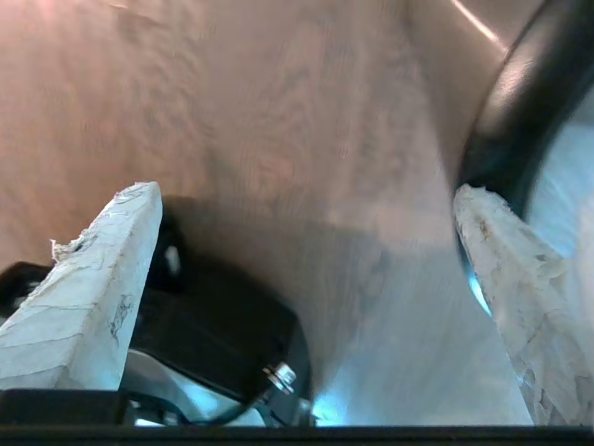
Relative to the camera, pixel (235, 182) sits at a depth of 56.5 centimeters.
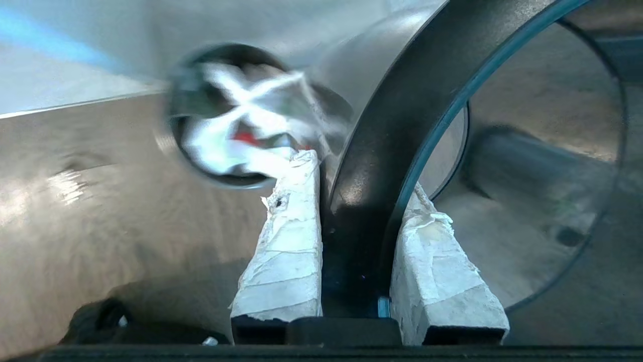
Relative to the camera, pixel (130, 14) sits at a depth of 66.0 centimeters.
